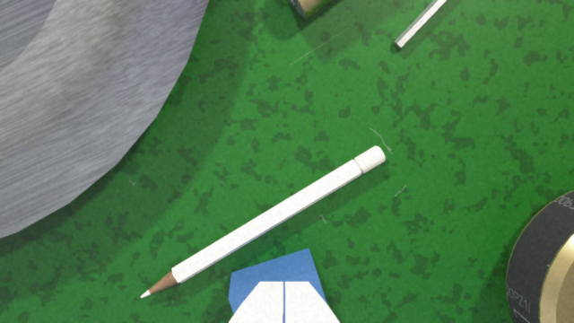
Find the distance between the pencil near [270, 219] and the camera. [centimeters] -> Approx. 20.5 cm.
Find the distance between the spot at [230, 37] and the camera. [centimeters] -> Approx. 19.9 cm.
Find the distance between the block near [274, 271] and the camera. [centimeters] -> Approx. 20.2 cm.
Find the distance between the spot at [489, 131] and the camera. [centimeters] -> Approx. 21.3 cm.
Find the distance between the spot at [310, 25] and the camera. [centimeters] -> Approx. 20.1 cm.
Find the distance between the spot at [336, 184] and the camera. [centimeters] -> Approx. 20.5 cm.
